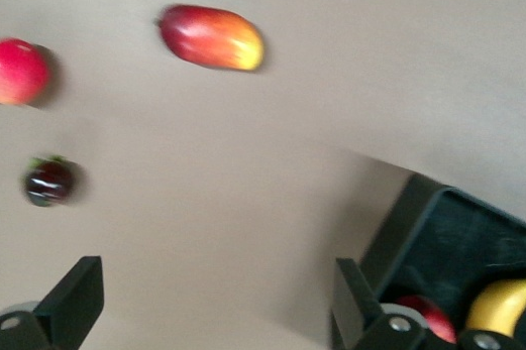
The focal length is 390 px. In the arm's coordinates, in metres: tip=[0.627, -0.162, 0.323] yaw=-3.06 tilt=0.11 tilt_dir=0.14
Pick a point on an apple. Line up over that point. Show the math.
Apple: at (9, 70)
Going straight down, the gripper lands at: (263, 155)
Offset right in the picture ≈ -0.287 m
Offset up in the picture ≈ 0.110 m
Picture right, in the arm's axes = (cos(yaw), sin(yaw)) = (cos(-3.06), sin(-3.06)) = (-0.997, -0.082)
Picture up, in the arm's axes = (-sin(yaw), cos(yaw)) = (0.082, -0.997)
Move = offset right × picture right + offset up × picture up = -0.287 × (-0.997, -0.082) + 0.110 × (0.082, -0.997) = (0.295, -0.086) m
Target = tip + move = (0.627, -0.162) + (0.295, -0.086) = (0.922, -0.248) m
Distance to move = √(0.295² + (-0.086)²) = 0.307 m
Lined up before moving (within 0.02 m)? 0.307 ≥ 0.02, so no
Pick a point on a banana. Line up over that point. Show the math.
Banana: at (498, 308)
Going straight down, the gripper lands at: (263, 155)
Offset right in the picture ≈ 0.263 m
Offset up in the picture ≈ -0.167 m
Picture right, in the arm's axes = (cos(yaw), sin(yaw)) = (cos(-3.06), sin(-3.06)) = (-0.997, -0.082)
Picture up, in the arm's axes = (-sin(yaw), cos(yaw)) = (0.082, -0.997)
Move = offset right × picture right + offset up × picture up = 0.263 × (-0.997, -0.082) + (-0.167) × (0.082, -0.997) = (-0.276, 0.145) m
Target = tip + move = (0.627, -0.162) + (-0.276, 0.145) = (0.351, -0.017) m
Distance to move = √((-0.276)² + 0.145²) = 0.312 m
Lined up before moving (within 0.02 m)? 0.312 ≥ 0.02, so no
